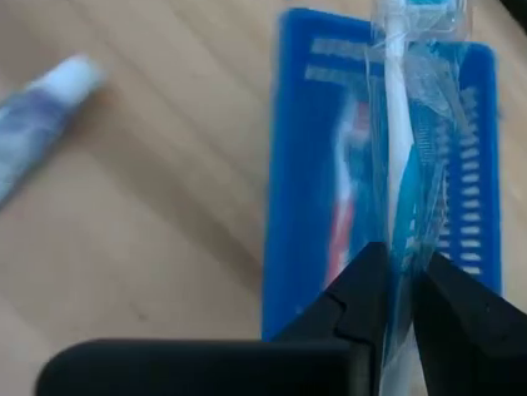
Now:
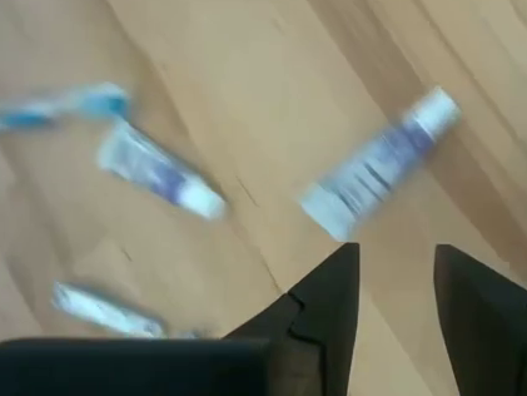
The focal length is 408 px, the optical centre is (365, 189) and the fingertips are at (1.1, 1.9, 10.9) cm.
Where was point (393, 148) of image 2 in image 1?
[18, 119]
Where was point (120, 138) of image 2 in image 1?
out of view
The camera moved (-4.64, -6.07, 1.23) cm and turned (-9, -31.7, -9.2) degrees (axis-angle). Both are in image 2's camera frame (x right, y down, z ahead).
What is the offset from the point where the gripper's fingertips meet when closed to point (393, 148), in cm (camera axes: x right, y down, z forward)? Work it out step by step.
Match in image 1: (18, 119)
Lens distortion: small
With the camera's turn undone = (18, 119) rotated by (9, 31.7, 9.2) degrees = (312, 45)
Shift in y = 45 - 148 = -103 px
Pixels from centre = 45 - 189 = -144 px
Depth = (focal length * move down - pixels from centre * move ahead) / shift = (408 * (-6.07) - (-144) * 1.23) / (-103) = (-2476.56 - (-177.12)) / (-103) = -2299.44 / (-103) = 22.3 cm
Right of the camera = (x - centre x) * depth / focal length = (393 - 365) * 22.3 / 408 = 1.5 cm
Down from the camera = (y - centre y) * depth / focal length = (148 - 189) * 22.3 / 408 = -2.2 cm
Offset = (right, down, depth) - fingertips = (1.5, -2.2, 22.3) - (1.1, 1.9, 10.9) = (0.4, -4.1, 11.4) cm
Between the fingers? no
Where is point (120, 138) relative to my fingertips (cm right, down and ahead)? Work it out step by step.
Match in image 1: out of view, so can't triangulate
Estimated depth: about 26.4 cm
Right of the camera = (x - centre x) * depth / focal length = (120 - 365) * 26.4 / 408 = -15.9 cm
Down from the camera = (y - centre y) * depth / focal length = (138 - 189) * 26.4 / 408 = -3.3 cm
Offset = (right, down, depth) - fingertips = (-15.9, -3.3, 26.4) - (1.1, 1.9, 10.9) = (-17.0, -5.2, 15.5) cm
Between the fingers? no
